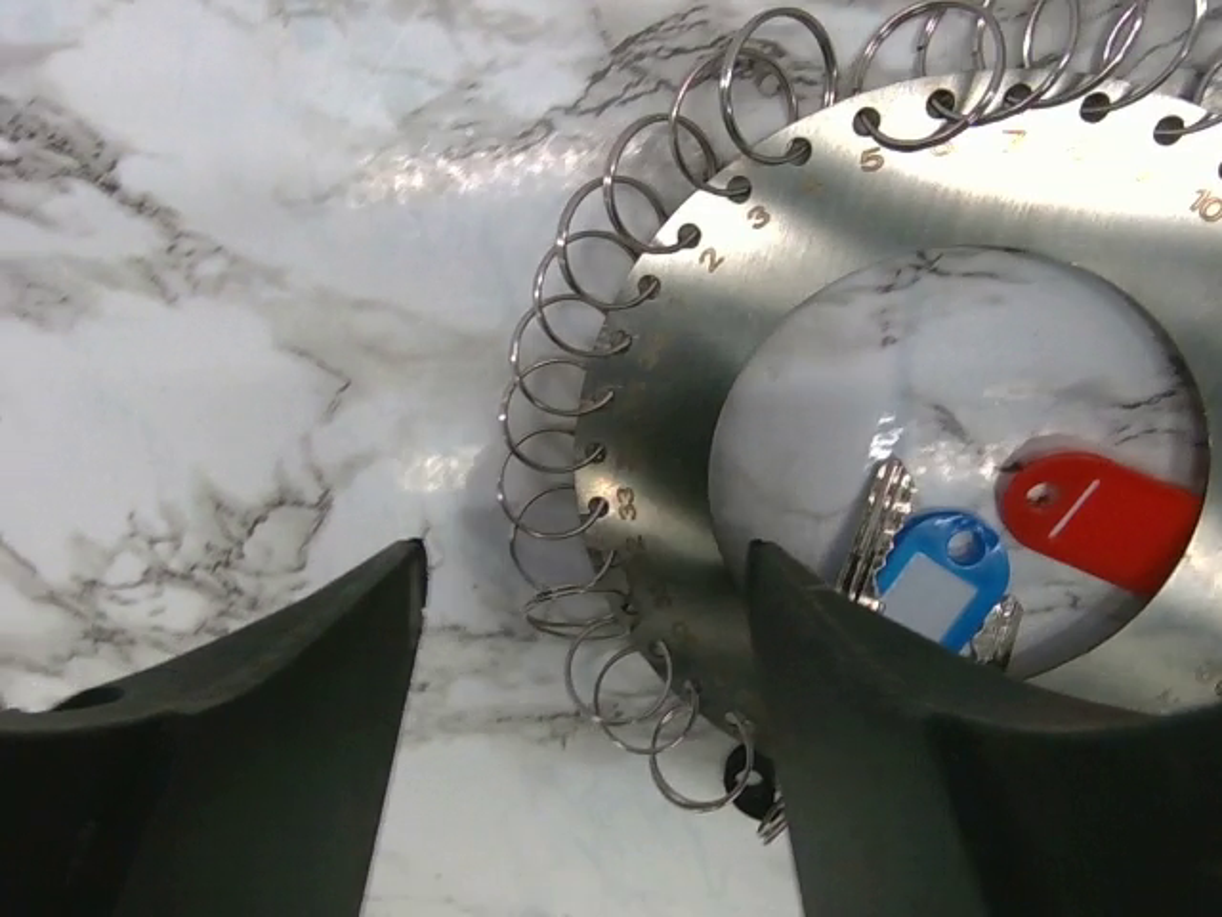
Q: I need the 3D location of the silver key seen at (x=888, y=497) in the camera's coordinate frame (x right, y down, z forward). What is it in mm?
A: (53, 6, 145)
